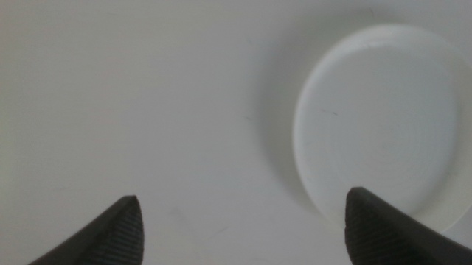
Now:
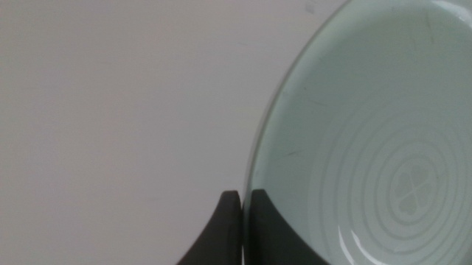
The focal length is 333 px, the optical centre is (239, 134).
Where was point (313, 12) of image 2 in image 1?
out of view
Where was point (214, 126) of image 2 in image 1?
[106, 107]
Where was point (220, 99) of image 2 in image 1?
[109, 77]
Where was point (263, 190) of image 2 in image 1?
on the gripper
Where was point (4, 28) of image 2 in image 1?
out of view
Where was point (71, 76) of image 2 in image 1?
out of view
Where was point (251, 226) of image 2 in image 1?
on the gripper
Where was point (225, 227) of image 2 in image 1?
on the gripper
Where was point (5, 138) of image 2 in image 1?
out of view
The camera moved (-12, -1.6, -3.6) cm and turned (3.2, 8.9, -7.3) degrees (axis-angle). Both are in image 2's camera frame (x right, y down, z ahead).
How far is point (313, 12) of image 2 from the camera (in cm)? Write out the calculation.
Same point in image 1: out of view, so can't triangulate
Estimated depth ≈ 31.6 cm
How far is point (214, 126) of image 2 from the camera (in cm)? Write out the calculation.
Same point in image 1: (106, 107)
Lens distortion: small
Without the rotation = (106, 107) rotated by (-3.2, -8.9, 7.3) degrees = (46, 103)
Shift in x = 46 − 214 = -168 px
Pixels from centre = 46 − 239 = -193 px
Depth = (focal length × move right − pixels from centre × move ahead) / shift = (333 × (-12) − (-193) × (-3.6)) / (-168) = (-3996 − 694.8) / (-168) = -4690.8 / (-168) = 27.9 cm
